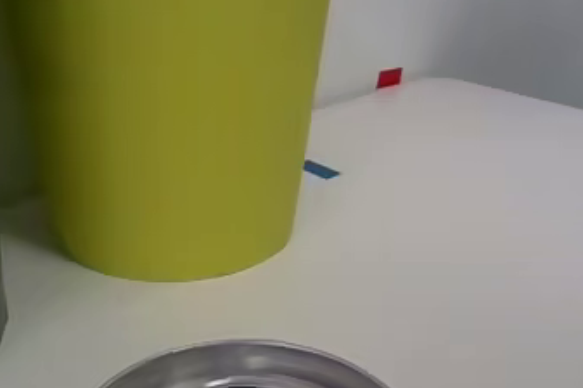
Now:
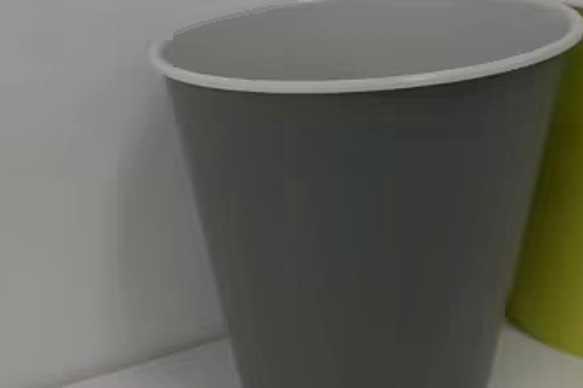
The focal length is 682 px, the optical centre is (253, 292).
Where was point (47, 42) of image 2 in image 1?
out of view
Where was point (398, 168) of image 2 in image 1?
out of view
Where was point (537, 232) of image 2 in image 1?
[49, 130]
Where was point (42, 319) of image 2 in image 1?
out of view
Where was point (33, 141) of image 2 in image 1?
out of view
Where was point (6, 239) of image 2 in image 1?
out of view
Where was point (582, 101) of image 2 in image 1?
out of view
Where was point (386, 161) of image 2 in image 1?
out of view
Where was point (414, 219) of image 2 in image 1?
out of view
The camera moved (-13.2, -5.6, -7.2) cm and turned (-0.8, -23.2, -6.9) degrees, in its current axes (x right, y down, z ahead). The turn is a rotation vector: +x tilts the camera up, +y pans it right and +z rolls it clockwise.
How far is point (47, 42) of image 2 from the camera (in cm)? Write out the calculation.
In image 1: out of view, so can't triangulate
Depth ≈ 38.5 cm
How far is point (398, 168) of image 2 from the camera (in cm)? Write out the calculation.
In image 1: out of view, so can't triangulate
Depth ≈ 28.1 cm
